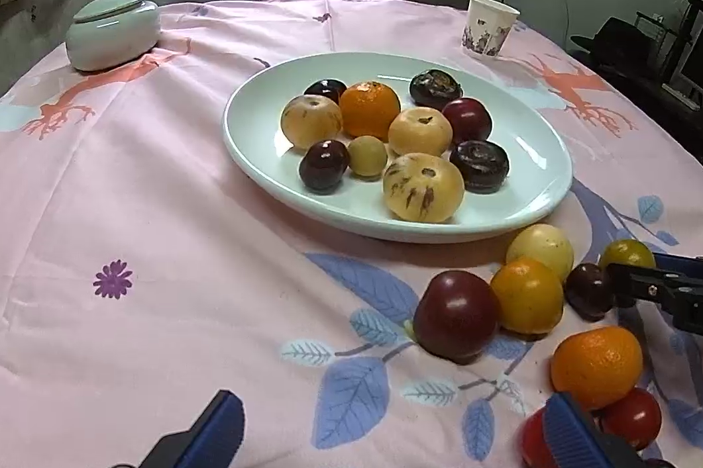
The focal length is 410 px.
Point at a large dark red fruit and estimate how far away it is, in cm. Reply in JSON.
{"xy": [457, 313], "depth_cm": 17.0}
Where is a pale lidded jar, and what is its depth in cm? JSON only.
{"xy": [112, 30], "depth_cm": 33.7}
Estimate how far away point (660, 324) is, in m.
0.224
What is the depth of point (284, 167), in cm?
25.5
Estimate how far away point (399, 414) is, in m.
0.165
